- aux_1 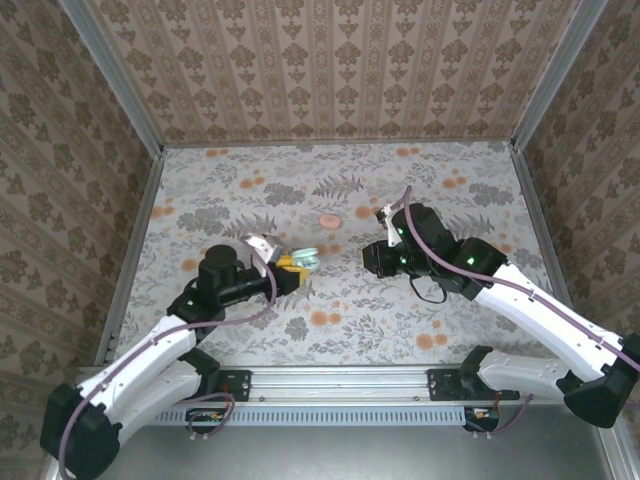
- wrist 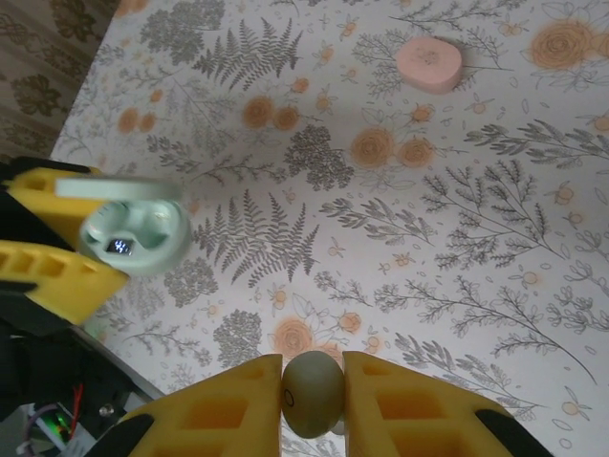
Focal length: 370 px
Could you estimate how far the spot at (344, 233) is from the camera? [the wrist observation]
34.7cm
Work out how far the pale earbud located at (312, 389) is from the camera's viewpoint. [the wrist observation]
8.3cm
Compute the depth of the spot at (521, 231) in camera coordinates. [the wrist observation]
28.5cm
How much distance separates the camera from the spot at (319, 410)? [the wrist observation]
8.2cm
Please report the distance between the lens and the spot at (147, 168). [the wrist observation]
48.1cm
